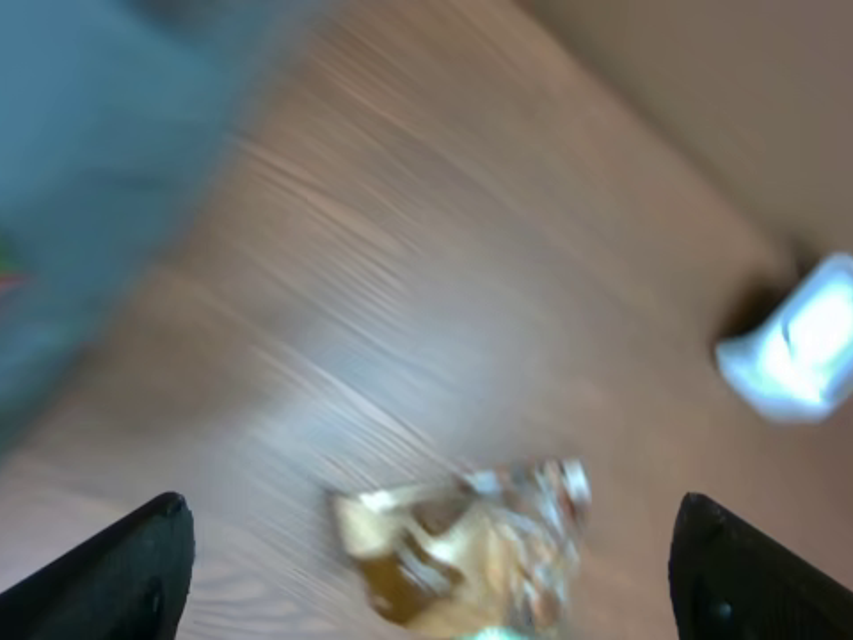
To reach the packet at column 459, row 543, the hand has to go right.
Relative to where the jaws point in the wrist view, the packet at column 459, row 543 is twelve inches down.
For the fingertips to be even with the packet at column 459, row 543, the arm must advance eleven inches.
